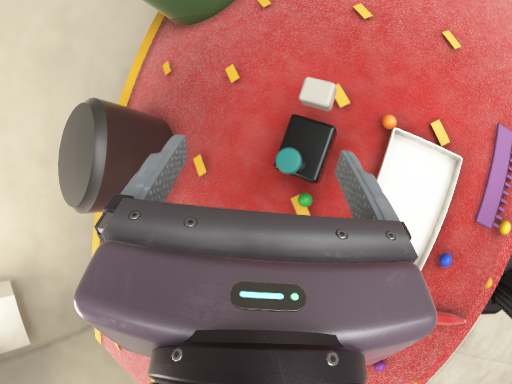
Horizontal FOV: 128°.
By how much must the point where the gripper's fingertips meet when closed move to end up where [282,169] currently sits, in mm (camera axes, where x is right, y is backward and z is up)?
(31, -147, 3)

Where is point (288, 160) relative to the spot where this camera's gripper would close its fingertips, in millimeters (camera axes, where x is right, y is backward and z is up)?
(38, -143, 14)

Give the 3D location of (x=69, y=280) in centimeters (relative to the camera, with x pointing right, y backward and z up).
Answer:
(-172.9, -152.7, -82.0)

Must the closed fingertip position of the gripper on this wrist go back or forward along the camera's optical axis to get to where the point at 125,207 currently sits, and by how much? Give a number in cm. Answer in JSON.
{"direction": "back", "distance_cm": 8.8}

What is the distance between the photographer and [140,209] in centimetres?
7.4

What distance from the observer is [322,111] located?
0.40 metres

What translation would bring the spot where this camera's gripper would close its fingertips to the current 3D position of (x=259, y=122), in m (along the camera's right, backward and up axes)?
(0.002, -0.287, 0.112)

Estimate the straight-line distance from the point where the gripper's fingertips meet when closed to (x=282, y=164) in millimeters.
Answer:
150

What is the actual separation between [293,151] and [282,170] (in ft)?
0.10

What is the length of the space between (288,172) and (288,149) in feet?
0.10

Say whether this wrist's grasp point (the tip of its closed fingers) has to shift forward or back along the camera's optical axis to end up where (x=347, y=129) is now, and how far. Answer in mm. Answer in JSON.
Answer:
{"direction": "forward", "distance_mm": 219}

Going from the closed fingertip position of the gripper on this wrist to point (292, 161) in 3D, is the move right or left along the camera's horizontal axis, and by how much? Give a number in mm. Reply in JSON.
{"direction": "right", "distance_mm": 43}

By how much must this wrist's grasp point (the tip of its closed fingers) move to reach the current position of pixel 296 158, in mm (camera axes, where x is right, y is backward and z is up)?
(49, -139, 17)

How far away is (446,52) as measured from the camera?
28.5 centimetres

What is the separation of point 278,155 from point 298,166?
0.03 meters

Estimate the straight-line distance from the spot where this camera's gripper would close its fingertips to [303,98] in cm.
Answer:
20.3

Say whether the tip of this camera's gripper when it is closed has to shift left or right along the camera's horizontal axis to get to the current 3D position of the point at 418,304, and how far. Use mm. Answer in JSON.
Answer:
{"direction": "right", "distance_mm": 43}

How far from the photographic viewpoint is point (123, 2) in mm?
1083

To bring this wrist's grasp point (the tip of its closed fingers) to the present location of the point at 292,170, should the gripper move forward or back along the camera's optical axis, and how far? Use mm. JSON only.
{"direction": "forward", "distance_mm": 142}

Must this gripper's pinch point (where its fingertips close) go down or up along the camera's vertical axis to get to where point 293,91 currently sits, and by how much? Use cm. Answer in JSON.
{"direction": "up", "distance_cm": 16.9}
